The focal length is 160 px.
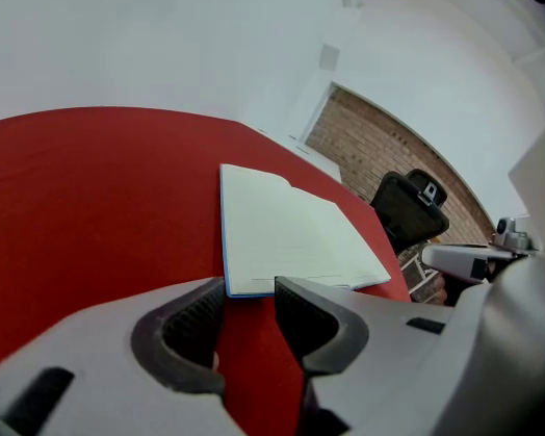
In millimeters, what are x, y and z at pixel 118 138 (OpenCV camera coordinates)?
(-240, -121, 157)

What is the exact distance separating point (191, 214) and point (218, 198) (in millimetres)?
50

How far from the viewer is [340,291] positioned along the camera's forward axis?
0.281 ft

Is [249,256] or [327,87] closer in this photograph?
[249,256]

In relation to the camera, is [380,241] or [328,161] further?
[328,161]

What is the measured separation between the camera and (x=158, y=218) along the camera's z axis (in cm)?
12.1

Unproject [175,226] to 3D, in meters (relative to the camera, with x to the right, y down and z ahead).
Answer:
(-0.087, 0.009, 0.126)

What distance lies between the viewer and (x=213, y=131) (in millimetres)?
394

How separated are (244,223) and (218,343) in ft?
0.36

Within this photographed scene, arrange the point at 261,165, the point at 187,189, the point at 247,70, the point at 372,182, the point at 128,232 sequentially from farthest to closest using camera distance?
the point at 372,182, the point at 247,70, the point at 261,165, the point at 187,189, the point at 128,232

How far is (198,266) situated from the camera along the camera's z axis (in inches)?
4.47

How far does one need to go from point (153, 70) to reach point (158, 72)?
18mm

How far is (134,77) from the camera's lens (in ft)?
0.71

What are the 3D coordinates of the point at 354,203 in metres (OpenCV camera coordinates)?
(0.293, -0.048, 0.542)

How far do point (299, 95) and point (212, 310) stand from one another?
5.000 feet

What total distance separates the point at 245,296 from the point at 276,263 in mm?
44

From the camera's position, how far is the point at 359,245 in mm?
280

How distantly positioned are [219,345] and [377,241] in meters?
0.42

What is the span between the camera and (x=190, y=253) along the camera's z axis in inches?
4.62

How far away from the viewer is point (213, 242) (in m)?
0.14

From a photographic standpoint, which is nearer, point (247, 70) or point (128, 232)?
point (128, 232)

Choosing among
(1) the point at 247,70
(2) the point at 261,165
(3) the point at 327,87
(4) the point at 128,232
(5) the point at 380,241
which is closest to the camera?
(4) the point at 128,232

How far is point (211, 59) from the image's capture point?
0.36 metres
